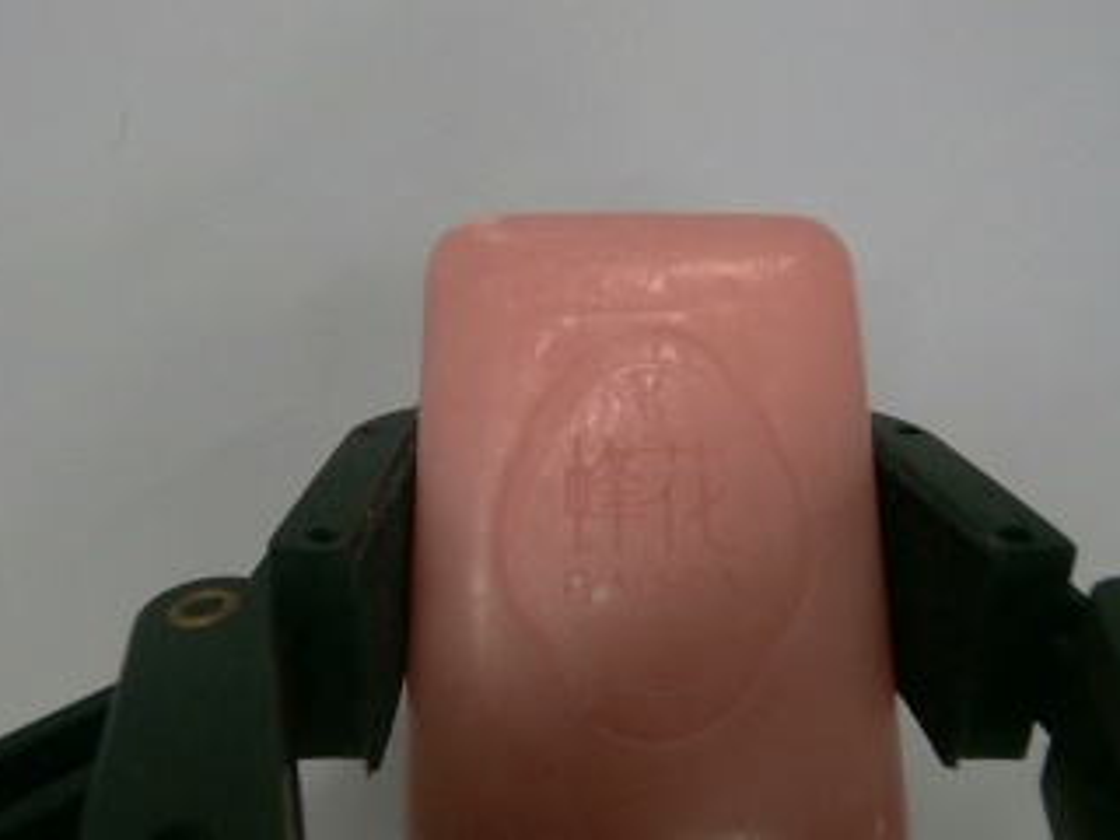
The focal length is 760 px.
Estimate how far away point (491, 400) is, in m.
0.08
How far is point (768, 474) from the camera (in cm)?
8.0
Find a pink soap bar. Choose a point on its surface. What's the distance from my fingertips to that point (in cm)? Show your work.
Where the fingertips would meet: at (614, 470), depth ≈ 11.4 cm
Pink soap bar: at (656, 687), depth ≈ 7.6 cm
Forward = object depth − fingertip depth = 7.6 − 11.4 = -3.8 cm
Right of the fingertips ≈ 0.1 cm
Down from the fingertips ≈ 1.9 cm
Straight-line distance = √(forward² + right² + down²) = √((-3.8)² + 0.1² + 1.9²) = 4.2 cm
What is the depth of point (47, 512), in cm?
13.0
